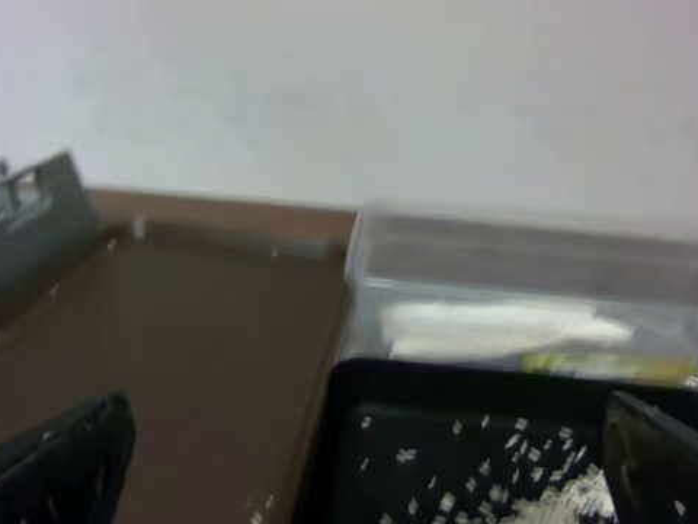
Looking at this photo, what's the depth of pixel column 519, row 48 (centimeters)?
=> The distance from the camera to pixel column 519, row 48 is 51.0 cm.
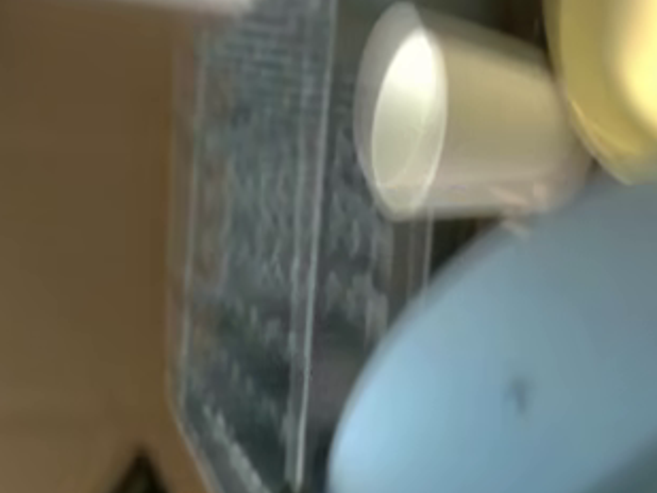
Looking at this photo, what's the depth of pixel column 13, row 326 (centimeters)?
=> The distance from the camera to pixel column 13, row 326 is 93.6 cm.
